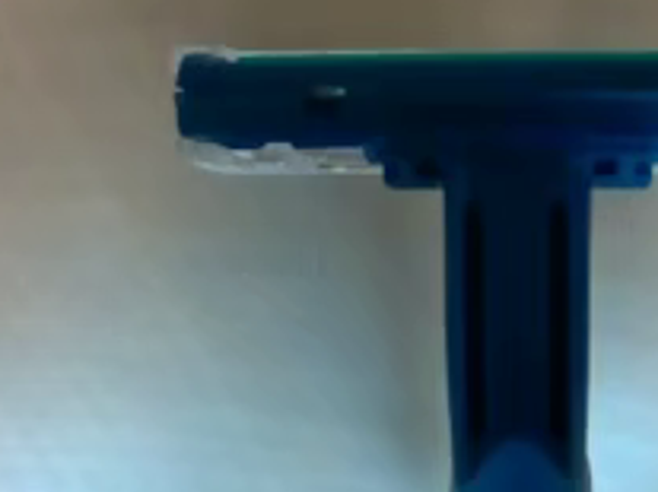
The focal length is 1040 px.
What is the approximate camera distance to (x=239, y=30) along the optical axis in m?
0.11

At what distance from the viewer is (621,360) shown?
0.13 metres

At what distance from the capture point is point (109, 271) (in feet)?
0.40

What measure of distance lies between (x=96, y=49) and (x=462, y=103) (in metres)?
0.05

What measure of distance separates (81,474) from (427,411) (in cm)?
4.3

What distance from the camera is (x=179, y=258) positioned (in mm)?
120

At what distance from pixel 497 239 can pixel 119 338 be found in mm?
62

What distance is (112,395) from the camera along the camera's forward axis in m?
0.13

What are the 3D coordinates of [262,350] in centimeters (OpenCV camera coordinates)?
(-0.7, 1.2, 12.6)

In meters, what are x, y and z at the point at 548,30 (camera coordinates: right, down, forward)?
(0.023, -0.023, 0.105)

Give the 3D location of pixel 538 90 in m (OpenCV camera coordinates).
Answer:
(0.015, -0.011, 0.072)

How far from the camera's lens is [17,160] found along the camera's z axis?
0.11 meters

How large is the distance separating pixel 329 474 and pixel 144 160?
0.05 m

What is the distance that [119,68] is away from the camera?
109 millimetres

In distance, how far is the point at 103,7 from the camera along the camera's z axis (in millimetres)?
106

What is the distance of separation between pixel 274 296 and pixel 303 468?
0.03 metres

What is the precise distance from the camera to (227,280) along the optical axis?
0.398 feet
